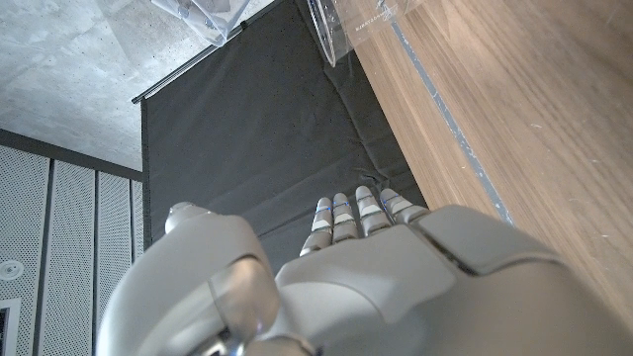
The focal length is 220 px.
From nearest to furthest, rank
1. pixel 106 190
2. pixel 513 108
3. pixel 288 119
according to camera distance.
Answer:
1. pixel 513 108
2. pixel 288 119
3. pixel 106 190

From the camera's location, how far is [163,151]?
84.6 centimetres

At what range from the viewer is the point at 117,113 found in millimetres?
1123

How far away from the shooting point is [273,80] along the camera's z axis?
76.3cm

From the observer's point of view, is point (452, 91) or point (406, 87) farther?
point (406, 87)

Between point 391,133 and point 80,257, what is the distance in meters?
1.556

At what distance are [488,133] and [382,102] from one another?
1.224 feet

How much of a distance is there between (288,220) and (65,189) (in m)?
1.355

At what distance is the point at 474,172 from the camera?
0.279 m

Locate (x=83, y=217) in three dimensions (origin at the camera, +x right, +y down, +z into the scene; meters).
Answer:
(-1.235, 0.165, 1.191)

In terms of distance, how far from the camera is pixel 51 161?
1149mm

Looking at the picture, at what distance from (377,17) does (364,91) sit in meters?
0.438

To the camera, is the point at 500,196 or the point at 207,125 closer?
the point at 500,196

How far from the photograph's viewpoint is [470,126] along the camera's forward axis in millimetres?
254

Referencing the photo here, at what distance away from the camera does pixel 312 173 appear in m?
0.623

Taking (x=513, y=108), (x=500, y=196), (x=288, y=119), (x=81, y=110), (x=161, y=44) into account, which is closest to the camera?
(x=513, y=108)

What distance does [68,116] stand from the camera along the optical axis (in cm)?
106.8

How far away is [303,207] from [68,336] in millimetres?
1260

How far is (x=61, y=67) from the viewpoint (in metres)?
0.889

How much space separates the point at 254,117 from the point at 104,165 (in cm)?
127.9

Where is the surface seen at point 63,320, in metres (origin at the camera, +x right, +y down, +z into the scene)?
(-1.109, 0.563, 0.986)

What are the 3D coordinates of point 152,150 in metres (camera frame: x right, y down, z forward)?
(-0.626, -0.120, 0.866)

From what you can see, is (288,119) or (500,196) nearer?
(500,196)
